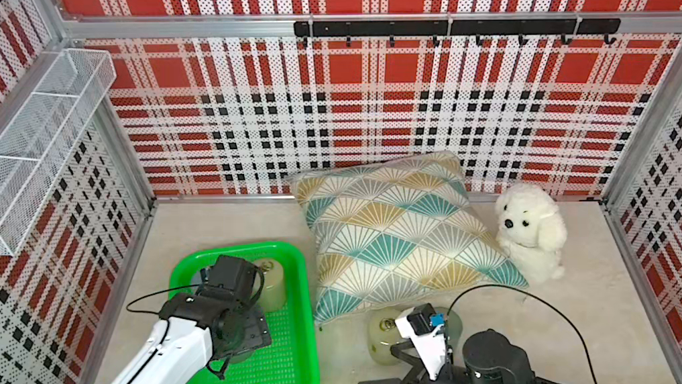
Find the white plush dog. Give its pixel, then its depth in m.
(531, 226), 0.937 m
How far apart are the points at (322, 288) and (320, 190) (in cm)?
24.7
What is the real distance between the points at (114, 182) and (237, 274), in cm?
66.4
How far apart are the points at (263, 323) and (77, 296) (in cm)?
45.5
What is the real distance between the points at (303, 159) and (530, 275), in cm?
59.9
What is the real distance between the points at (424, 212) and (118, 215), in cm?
72.7
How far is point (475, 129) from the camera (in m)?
1.15
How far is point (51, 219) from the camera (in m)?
0.91
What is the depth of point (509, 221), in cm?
95.5
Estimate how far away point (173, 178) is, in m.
1.24
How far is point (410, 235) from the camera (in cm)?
95.1
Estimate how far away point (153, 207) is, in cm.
126.0
